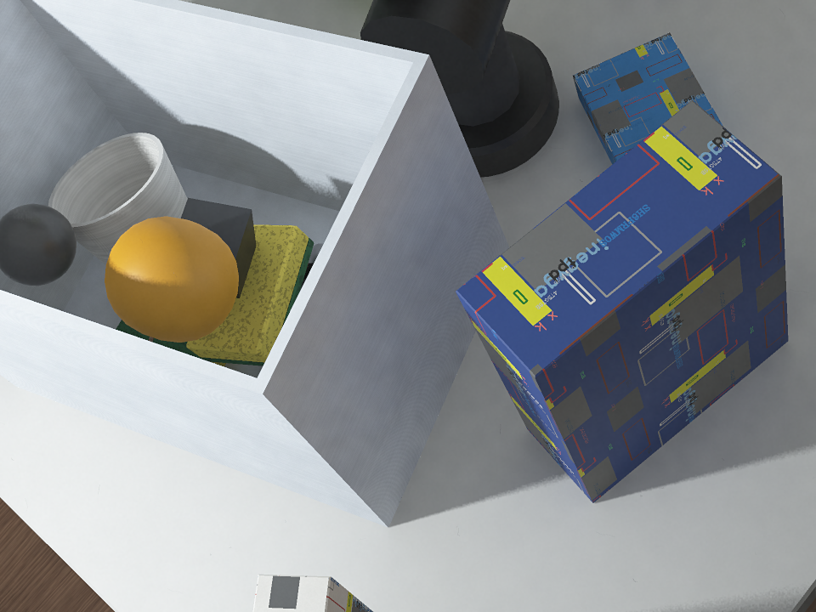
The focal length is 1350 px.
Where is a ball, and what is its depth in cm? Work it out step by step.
Location: (36, 245)
Edges: (38, 204), (38, 285)
Size in pixels = 285 - 204 = 81 px
Physical size ≈ 4.9 cm
Depth = focal length × physical size / size in pixels = 1350 × 4.9 / 81 = 81.7 cm
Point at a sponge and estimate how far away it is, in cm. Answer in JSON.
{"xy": [260, 298], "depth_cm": 84.2}
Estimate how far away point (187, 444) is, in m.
0.87
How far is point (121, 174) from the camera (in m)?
0.91
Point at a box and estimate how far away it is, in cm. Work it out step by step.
Location: (637, 93)
Edges: (592, 124), (695, 78)
Size in pixels = √((695 - 592)² + (124 - 78)²) = 113 px
Physical size ≈ 7.3 cm
Depth = focal length × physical size / size in pixels = 1350 × 7.3 / 113 = 87.2 cm
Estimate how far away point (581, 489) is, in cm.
80.3
